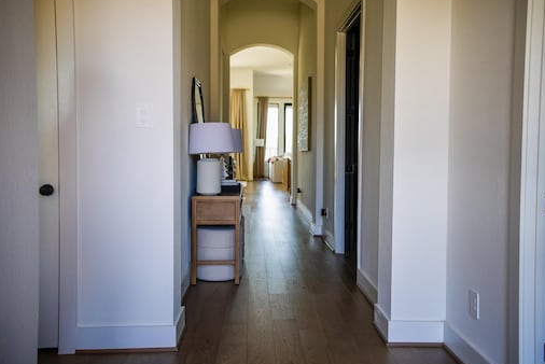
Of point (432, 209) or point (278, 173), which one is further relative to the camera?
point (278, 173)

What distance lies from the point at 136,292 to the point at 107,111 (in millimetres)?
952

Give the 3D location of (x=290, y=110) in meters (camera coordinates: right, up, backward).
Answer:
(0.60, 2.40, -14.75)

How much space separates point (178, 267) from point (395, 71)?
162 cm

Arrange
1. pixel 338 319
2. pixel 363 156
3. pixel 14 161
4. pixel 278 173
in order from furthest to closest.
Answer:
1. pixel 278 173
2. pixel 363 156
3. pixel 338 319
4. pixel 14 161

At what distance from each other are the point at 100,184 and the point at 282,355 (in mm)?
1294

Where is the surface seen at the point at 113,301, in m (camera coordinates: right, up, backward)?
(-0.83, -0.62, -2.37)

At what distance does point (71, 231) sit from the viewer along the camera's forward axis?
2322 millimetres

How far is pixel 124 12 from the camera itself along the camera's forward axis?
2.28 metres

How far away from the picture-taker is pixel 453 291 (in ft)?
7.54

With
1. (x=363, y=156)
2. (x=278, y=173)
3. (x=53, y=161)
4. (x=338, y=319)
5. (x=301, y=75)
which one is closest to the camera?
(x=53, y=161)

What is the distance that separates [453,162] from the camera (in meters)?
2.27

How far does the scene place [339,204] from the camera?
4.46 meters

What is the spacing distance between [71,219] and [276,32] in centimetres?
618

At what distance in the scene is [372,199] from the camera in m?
3.11

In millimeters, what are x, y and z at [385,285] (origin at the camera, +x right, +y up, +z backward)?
(645, -593, -2527)

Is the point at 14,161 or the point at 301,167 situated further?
the point at 301,167

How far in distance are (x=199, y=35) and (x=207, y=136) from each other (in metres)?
1.32

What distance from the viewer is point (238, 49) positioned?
25.2 ft

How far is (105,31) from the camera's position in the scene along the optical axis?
228 centimetres

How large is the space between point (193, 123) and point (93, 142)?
1.18m

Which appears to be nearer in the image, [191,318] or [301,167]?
[191,318]

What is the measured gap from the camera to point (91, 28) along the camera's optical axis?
2271 millimetres
